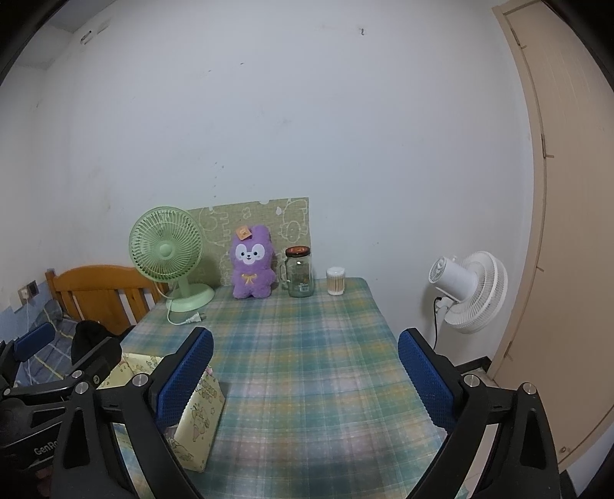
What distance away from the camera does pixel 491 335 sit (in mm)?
979

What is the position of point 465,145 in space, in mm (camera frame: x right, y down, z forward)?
(598, -444, 651)

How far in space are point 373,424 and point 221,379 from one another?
0.291 meters

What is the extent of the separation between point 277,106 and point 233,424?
80.7 centimetres

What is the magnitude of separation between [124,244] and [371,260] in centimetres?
94.8

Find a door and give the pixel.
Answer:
(568, 215)

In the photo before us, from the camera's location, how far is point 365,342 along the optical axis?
1.589ft

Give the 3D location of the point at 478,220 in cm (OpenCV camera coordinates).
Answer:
(69.8, -17.7, 75.3)

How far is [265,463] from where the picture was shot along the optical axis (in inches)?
9.46

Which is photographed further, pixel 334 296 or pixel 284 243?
pixel 284 243

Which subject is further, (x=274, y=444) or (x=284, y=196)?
(x=284, y=196)

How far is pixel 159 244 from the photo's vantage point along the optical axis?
0.533 meters

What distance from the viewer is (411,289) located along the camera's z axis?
84.2cm

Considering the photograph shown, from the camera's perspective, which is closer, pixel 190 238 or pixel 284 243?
pixel 190 238

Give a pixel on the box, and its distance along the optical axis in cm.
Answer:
(200, 422), 24.4 cm

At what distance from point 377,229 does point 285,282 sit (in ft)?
1.176

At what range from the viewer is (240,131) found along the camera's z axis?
0.634 metres

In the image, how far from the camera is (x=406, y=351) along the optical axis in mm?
99

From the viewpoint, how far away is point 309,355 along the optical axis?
464 mm
